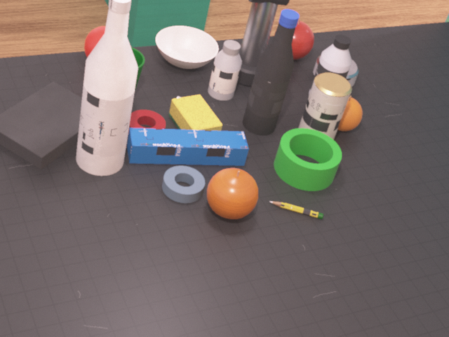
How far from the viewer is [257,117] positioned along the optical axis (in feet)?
4.709

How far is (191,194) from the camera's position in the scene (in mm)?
1285

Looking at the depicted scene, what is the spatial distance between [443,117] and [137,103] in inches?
23.73

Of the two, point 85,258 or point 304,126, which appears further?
point 304,126

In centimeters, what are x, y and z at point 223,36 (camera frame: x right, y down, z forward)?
(-0.4, -45.3, 283.3)

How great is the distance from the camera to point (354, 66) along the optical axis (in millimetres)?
1623

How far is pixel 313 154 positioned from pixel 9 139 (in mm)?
511

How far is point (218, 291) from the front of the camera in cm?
117.4

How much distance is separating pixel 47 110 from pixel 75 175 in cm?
13.5

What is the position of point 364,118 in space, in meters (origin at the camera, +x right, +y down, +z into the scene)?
(0.264, -0.095, 1.559)

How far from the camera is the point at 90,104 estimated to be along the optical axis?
1.221 meters

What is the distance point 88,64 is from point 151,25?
1481 mm

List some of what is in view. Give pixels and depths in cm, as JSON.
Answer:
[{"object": "box", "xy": [186, 147], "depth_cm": 133.6}, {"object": "sponge", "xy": [193, 114], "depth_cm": 140.4}]

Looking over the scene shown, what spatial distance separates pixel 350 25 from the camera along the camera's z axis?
305.7 cm

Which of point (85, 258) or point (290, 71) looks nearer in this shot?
point (85, 258)

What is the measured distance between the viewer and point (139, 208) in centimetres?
126.5

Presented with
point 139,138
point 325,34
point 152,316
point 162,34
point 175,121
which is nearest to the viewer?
point 152,316

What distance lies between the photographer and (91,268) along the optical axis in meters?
1.160
